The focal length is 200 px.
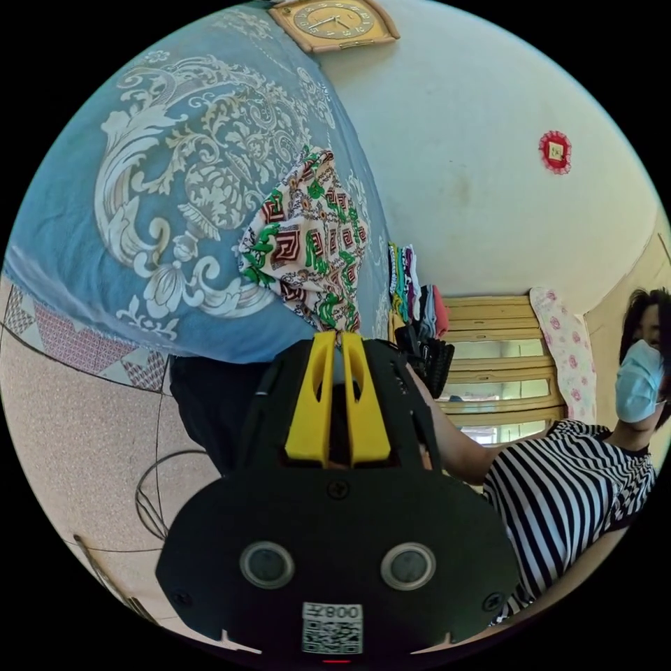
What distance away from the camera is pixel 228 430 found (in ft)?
0.829

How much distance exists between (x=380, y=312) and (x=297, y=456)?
753 mm

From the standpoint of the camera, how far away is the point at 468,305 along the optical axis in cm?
172.4

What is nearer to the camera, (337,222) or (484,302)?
(337,222)

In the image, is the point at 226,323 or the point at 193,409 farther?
the point at 193,409

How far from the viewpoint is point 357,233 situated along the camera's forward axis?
18.08 inches

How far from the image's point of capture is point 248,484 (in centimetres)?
4.6

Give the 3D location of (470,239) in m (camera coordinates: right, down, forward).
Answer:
(0.972, -0.741, 1.127)

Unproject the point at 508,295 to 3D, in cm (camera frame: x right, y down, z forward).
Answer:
(183.8, -48.8, 160.0)

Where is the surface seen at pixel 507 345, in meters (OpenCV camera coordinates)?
(1.636, 0.048, 1.476)

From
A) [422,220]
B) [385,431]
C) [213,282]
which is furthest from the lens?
[422,220]

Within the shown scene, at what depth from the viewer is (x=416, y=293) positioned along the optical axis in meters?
1.014

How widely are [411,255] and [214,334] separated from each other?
3.980ft

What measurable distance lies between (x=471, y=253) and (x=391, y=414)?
1730mm

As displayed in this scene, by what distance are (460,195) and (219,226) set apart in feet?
4.339

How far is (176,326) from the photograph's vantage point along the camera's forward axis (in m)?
0.130

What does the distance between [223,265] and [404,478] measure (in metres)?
0.187

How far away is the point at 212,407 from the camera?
10.43 inches

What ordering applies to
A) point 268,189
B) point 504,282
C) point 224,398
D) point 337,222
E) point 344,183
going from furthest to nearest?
point 504,282, point 344,183, point 337,222, point 224,398, point 268,189

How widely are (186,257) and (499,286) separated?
2.288 metres

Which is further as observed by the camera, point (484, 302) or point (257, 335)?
point (484, 302)

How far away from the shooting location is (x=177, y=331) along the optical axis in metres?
0.135

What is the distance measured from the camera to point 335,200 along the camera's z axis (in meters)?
0.324
